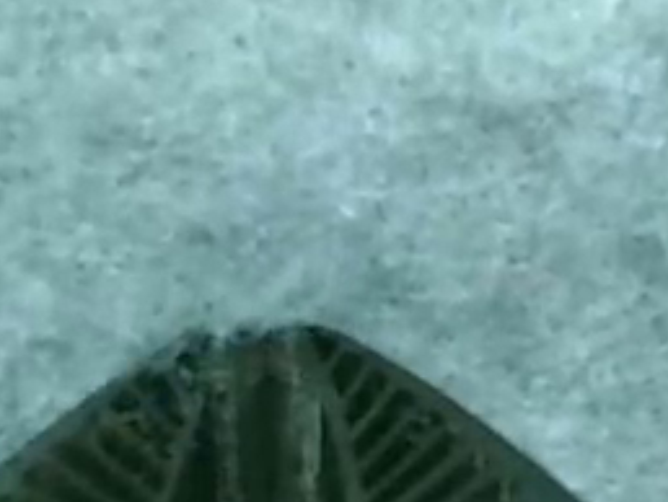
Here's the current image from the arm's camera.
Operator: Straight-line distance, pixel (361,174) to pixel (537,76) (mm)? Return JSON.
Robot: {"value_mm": 20}
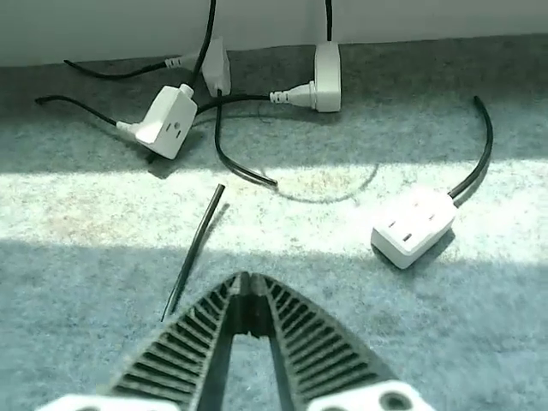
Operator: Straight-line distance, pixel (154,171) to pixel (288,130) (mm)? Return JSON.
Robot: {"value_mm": 115}
